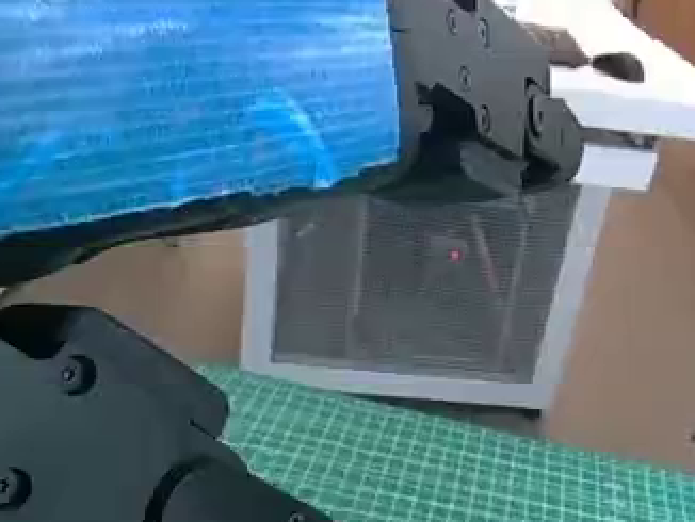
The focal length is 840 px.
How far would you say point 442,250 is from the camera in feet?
5.261

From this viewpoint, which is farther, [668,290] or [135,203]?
[668,290]

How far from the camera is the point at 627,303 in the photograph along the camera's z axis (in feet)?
7.619

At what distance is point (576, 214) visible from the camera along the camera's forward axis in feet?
5.078

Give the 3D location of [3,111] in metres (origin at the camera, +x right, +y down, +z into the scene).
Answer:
(-0.024, -0.010, 0.061)

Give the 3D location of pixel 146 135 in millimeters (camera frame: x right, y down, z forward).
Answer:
(-16, -10, 68)

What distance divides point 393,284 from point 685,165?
246.2cm

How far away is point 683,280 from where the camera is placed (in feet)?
8.283

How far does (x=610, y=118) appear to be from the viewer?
1.129m

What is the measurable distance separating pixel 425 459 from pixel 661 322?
1.974 m

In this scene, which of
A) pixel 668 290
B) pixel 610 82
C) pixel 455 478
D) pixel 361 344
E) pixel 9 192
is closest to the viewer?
pixel 9 192

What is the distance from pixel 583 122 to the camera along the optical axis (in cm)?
114.1

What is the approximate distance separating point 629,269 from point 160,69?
2627 millimetres

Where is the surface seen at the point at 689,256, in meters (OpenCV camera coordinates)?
(1.129, -0.014, 2.688)

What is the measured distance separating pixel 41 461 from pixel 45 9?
4.3 cm

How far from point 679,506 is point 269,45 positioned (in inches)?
17.59

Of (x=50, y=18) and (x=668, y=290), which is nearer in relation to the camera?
(x=50, y=18)

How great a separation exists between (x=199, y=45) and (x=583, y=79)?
1.165 meters

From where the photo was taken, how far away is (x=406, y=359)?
1.733 meters

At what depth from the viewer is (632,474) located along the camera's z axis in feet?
1.541

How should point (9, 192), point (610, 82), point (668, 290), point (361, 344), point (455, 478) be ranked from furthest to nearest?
point (668, 290) → point (361, 344) → point (610, 82) → point (455, 478) → point (9, 192)

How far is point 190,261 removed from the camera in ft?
7.516

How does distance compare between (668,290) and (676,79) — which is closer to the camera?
(676,79)
